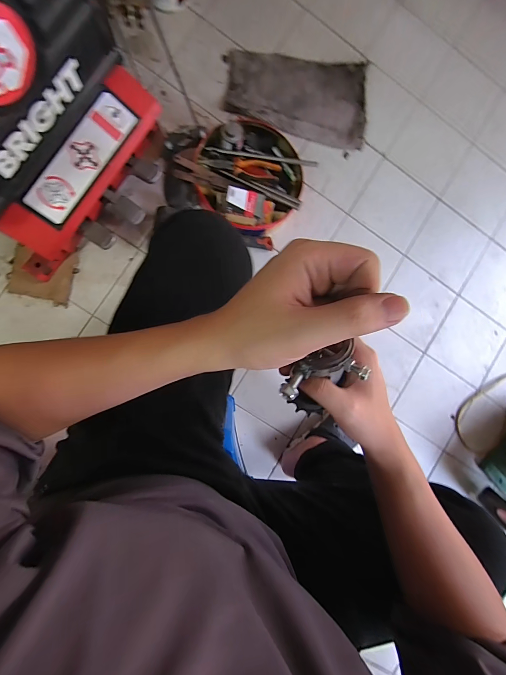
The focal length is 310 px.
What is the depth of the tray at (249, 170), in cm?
76.4
